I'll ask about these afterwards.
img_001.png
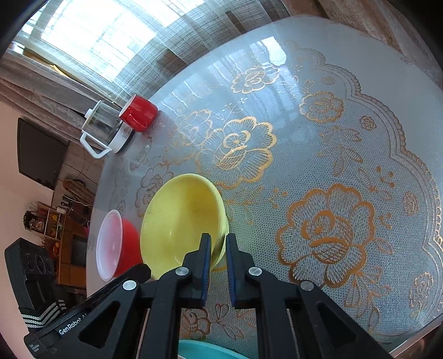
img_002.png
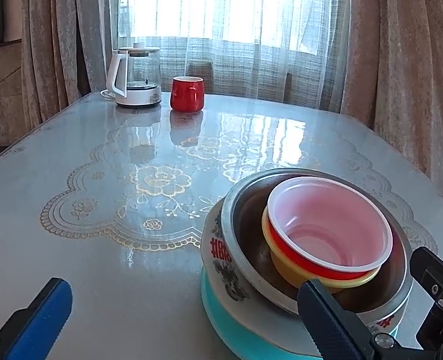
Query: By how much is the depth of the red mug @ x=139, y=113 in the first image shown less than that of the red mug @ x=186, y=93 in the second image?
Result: 311 mm
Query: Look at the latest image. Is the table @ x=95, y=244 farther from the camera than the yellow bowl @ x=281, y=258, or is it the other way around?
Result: the table
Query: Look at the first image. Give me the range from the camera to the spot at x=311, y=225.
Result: 128 mm
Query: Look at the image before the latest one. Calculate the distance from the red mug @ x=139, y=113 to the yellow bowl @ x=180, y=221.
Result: 333 mm
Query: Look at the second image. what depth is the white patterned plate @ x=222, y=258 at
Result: 198 mm
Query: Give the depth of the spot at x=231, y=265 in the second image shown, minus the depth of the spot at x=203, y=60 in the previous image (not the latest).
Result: -233 mm
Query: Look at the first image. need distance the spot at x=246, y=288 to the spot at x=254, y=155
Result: 149 mm
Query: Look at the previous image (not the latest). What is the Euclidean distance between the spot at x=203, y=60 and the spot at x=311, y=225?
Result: 557 mm
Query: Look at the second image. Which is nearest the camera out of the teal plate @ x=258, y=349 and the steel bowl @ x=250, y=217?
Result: the teal plate
